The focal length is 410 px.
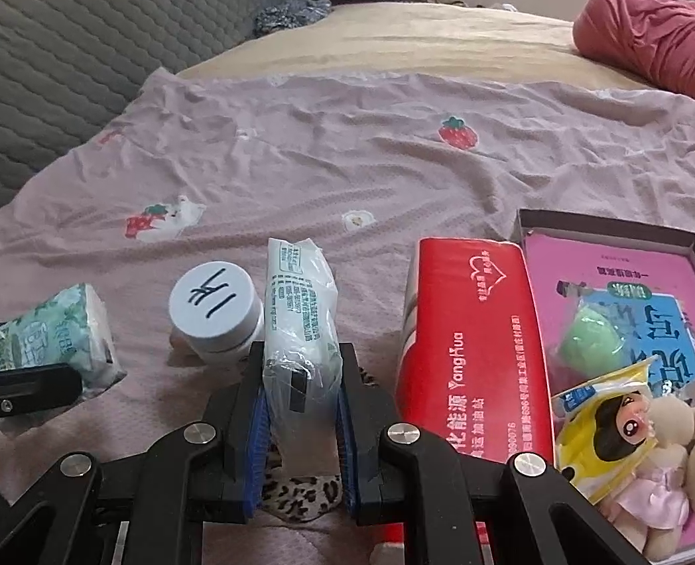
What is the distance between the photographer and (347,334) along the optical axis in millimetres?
309

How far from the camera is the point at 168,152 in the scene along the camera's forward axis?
54.5 cm

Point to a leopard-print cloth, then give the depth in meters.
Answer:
(300, 491), 0.208 meters

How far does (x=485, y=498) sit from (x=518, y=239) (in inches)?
11.86

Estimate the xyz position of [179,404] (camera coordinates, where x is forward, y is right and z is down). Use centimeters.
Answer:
(26.4, -11.6, 8.8)

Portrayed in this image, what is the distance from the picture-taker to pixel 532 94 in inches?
23.72

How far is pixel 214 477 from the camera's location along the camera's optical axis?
0.07 meters

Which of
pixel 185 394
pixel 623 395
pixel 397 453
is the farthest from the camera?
pixel 185 394

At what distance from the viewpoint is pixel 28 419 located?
0.13 m

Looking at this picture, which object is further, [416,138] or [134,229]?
[416,138]

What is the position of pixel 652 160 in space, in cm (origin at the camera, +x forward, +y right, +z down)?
(44.9, 44.6, -16.0)

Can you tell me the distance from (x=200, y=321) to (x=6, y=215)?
18.88 inches

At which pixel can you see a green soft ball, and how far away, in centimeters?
(591, 341), 22.9 centimeters

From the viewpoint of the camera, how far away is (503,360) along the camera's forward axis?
183 millimetres

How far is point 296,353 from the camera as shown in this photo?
0.327ft

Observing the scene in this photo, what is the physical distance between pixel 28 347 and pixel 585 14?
51.66 inches

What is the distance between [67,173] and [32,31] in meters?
0.33

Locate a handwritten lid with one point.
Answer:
(217, 308)

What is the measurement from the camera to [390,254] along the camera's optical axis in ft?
1.21

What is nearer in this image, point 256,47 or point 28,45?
point 28,45
